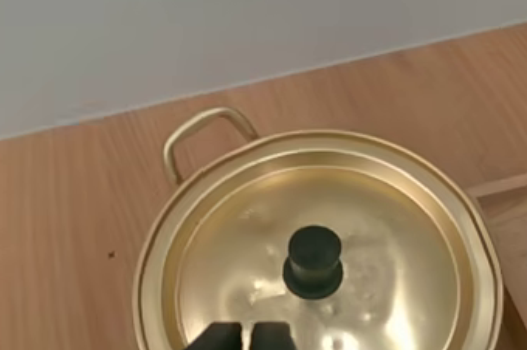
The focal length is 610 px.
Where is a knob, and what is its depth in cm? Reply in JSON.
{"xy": [313, 260], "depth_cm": 25.7}
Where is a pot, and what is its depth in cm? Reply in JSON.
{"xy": [320, 341], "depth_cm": 26.3}
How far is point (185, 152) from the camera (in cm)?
41.7
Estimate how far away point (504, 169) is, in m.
0.403
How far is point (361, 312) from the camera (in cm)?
26.9
